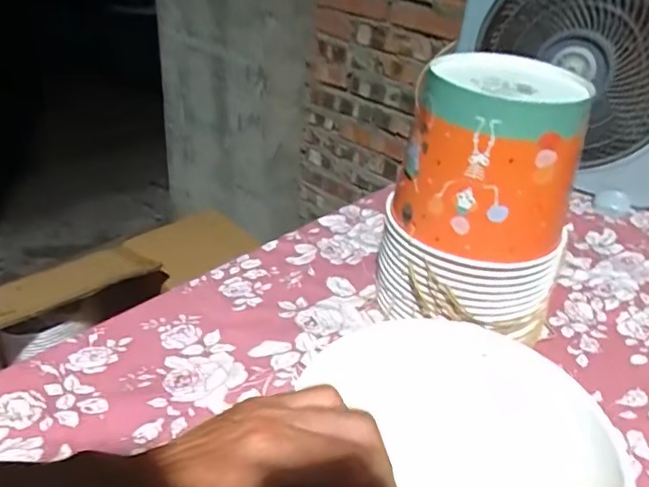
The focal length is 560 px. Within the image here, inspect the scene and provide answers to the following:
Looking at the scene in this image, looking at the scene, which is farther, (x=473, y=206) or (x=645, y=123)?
(x=645, y=123)

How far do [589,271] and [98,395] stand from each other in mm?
520

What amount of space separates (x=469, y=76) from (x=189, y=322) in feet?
1.08

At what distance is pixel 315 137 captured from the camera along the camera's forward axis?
1477 millimetres

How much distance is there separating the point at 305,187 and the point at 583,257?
1.03 m

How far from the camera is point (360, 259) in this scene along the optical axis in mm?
626

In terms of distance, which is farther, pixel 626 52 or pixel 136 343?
pixel 626 52

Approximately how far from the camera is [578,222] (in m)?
0.72

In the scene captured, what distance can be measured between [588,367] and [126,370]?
1.331 ft

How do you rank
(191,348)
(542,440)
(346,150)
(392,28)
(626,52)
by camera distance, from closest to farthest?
(542,440) < (191,348) < (626,52) < (392,28) < (346,150)

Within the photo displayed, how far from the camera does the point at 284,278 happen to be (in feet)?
1.93

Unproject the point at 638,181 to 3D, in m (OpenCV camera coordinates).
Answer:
(0.410, -0.081, 0.735)

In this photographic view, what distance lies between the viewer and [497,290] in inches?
18.97

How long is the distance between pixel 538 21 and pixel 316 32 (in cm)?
67.8

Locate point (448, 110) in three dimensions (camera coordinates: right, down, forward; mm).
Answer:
(93, -101, 426)

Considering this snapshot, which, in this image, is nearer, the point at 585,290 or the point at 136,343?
the point at 136,343

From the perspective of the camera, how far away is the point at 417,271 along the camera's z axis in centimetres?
48.9

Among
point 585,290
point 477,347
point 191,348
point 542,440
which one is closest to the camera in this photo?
point 542,440

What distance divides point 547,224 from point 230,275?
1.024 ft

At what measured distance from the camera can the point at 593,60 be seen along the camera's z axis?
0.68 meters

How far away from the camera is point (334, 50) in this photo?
130.6 centimetres

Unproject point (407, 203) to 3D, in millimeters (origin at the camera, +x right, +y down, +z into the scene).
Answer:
(71, -35, 483)

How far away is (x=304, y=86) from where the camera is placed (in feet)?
4.53
